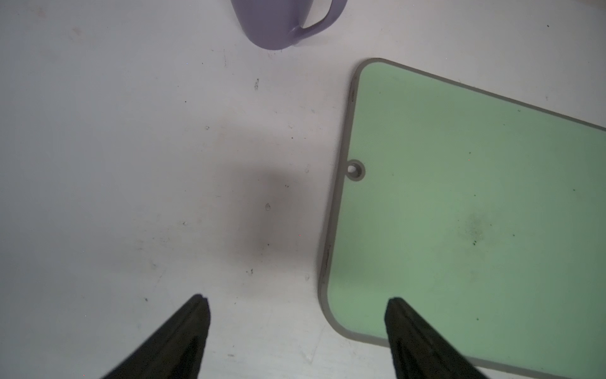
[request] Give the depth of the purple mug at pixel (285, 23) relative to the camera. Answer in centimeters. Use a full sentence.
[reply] Seen from the camera, the purple mug at pixel (285, 23) lies at a depth of 18.1 centimeters.
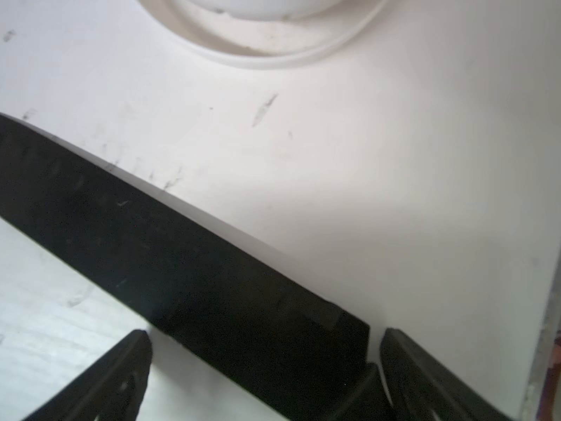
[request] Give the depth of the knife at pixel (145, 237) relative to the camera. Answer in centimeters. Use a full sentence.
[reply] Seen from the camera, the knife at pixel (145, 237) lies at a depth of 9.3 centimeters.
